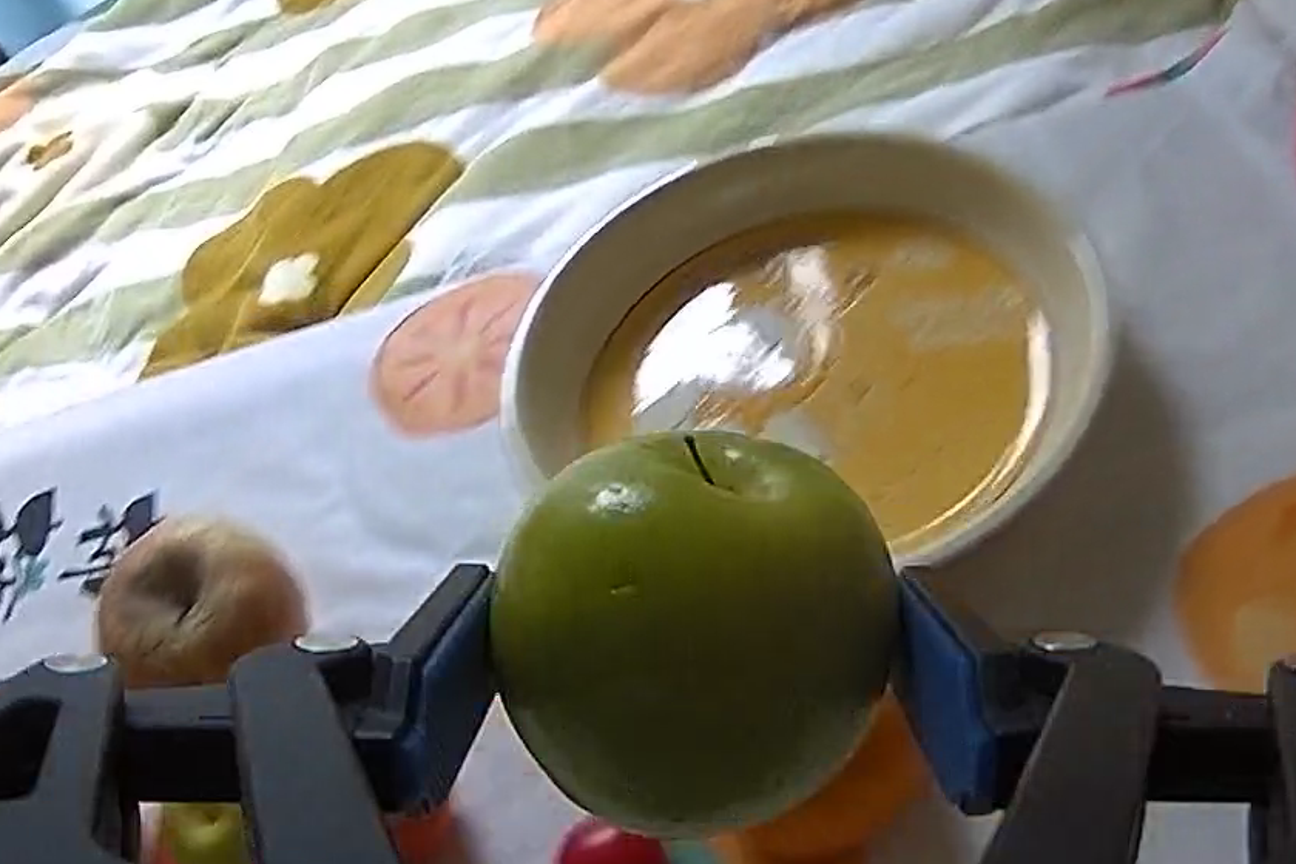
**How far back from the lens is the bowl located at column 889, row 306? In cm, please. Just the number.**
39.9

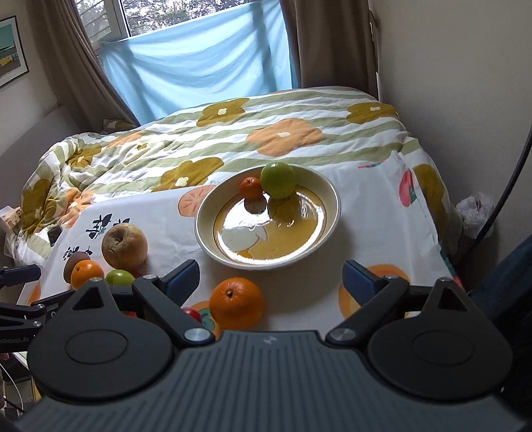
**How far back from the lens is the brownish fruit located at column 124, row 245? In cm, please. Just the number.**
29.8

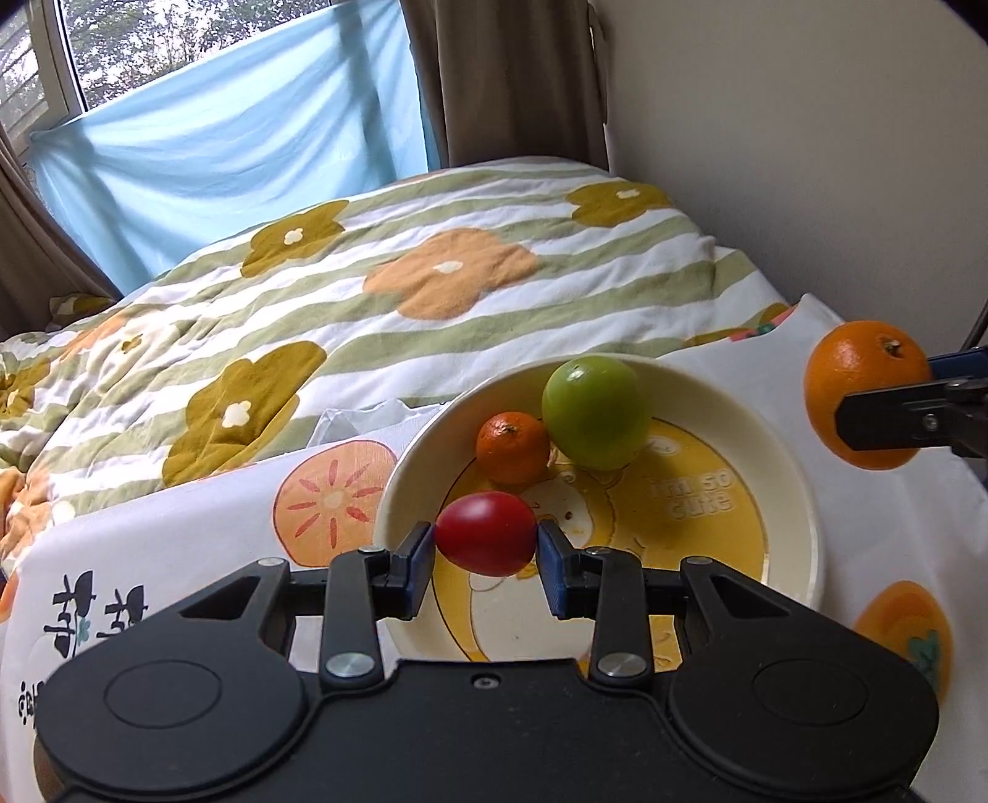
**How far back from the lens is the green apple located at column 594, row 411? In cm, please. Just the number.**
20.6

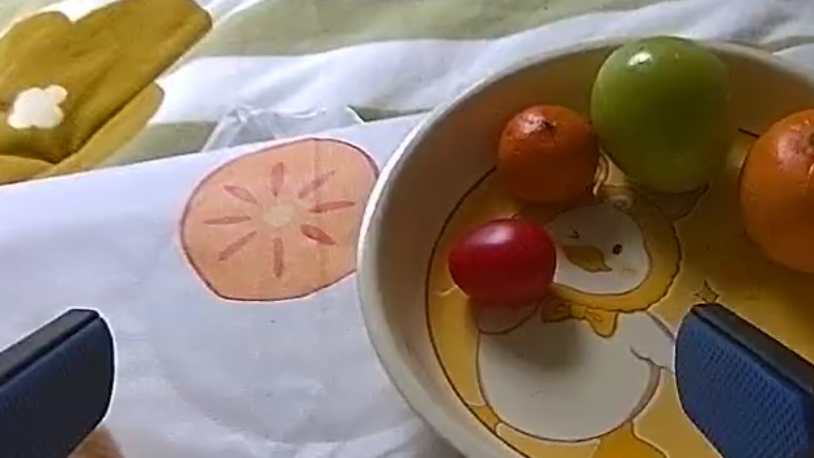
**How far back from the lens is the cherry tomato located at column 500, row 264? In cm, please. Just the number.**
31.2

